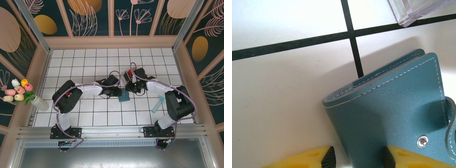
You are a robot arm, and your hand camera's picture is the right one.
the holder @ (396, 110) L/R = right
